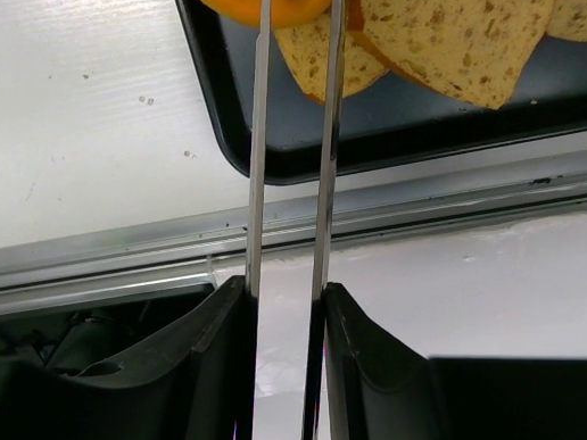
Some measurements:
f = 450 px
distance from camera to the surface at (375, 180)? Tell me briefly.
Measured from the camera, the surface at (375, 180) is 304 mm away.
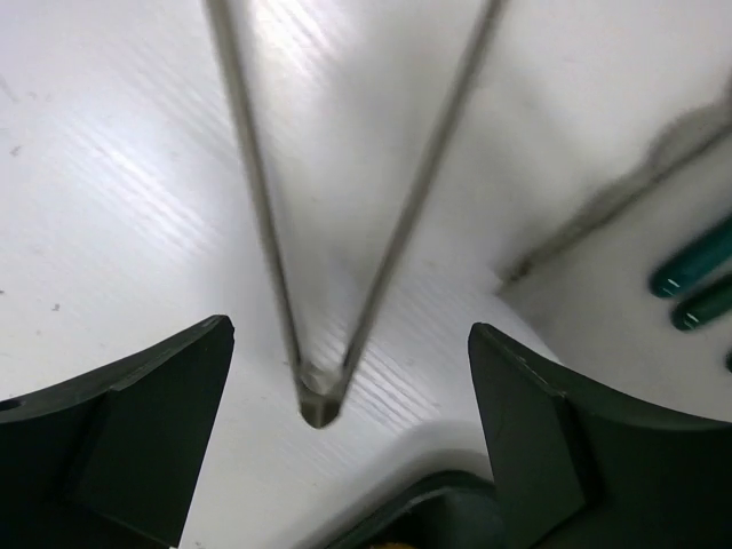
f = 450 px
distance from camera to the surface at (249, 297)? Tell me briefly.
Measured from the camera, the surface at (249, 297) is 207 mm away.
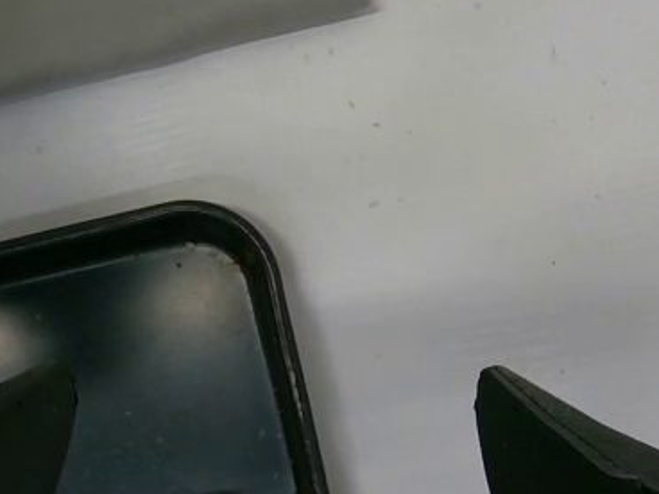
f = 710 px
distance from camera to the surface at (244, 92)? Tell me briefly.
Measured from the camera, the surface at (244, 92) is 304 mm away.
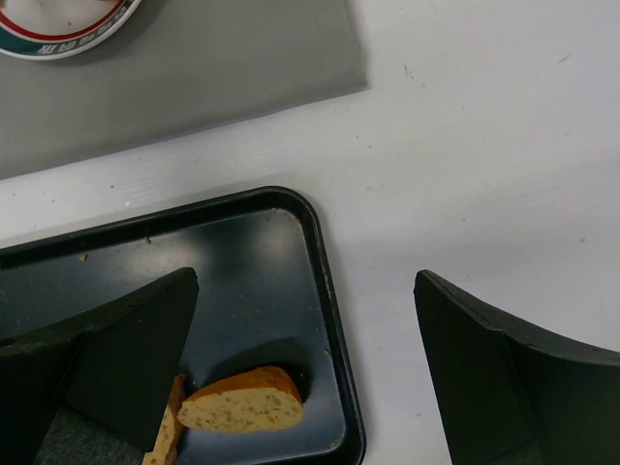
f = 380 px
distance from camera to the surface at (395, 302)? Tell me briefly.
Measured from the camera, the surface at (395, 302) is 308 mm away.
